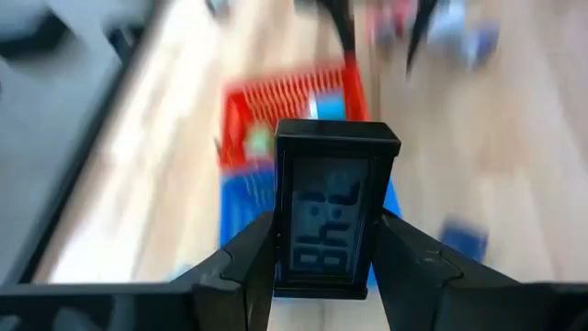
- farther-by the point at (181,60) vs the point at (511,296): 44.8 centimetres
